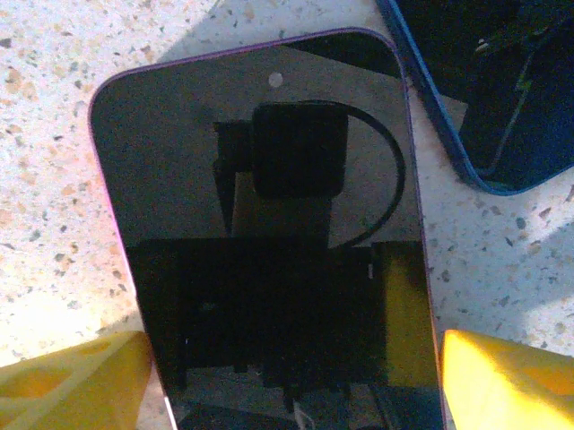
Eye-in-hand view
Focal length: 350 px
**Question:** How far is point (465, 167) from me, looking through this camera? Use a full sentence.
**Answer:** Along the camera's viewing axis, point (465, 167) is 3 in out.

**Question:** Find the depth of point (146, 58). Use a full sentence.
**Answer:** Seen from the camera, point (146, 58) lies at a depth of 3 in.

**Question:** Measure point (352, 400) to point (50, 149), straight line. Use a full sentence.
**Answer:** distance from point (352, 400) to point (50, 149) is roughly 4 in

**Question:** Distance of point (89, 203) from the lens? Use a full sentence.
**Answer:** Point (89, 203) appears at a camera distance of 4 in.

